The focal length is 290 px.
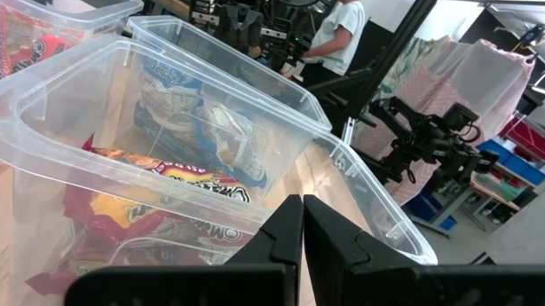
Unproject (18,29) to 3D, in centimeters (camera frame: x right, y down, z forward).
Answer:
(-18.0, -8.7, 20.5)

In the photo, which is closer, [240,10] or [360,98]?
[240,10]

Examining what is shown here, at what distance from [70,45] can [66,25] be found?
2.1 centimetres

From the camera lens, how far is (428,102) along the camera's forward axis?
323.1cm

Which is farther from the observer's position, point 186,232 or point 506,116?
point 506,116

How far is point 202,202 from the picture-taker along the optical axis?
157 millimetres

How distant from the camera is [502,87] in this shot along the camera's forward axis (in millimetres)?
2450

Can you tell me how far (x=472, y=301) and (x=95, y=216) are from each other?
0.173m

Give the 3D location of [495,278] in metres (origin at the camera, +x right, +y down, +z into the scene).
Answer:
(0.027, 0.015, 0.034)

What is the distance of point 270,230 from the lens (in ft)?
0.243

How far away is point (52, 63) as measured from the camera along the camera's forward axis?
0.152m

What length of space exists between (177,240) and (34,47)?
18.3 cm

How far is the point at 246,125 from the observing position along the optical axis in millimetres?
315

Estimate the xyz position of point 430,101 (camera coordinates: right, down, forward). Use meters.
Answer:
(1.783, -0.579, 3.203)

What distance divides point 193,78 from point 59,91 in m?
0.145

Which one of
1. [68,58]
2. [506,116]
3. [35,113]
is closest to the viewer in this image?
[35,113]

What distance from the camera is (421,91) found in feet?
11.265

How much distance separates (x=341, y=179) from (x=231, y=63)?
284mm

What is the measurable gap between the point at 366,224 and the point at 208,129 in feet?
0.631

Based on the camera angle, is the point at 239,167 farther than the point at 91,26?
Yes

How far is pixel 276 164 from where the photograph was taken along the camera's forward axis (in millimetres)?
358

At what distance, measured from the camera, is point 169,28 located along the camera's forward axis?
41.1 centimetres

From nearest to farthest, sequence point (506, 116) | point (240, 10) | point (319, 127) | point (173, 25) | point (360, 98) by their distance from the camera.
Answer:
point (319, 127)
point (173, 25)
point (240, 10)
point (360, 98)
point (506, 116)
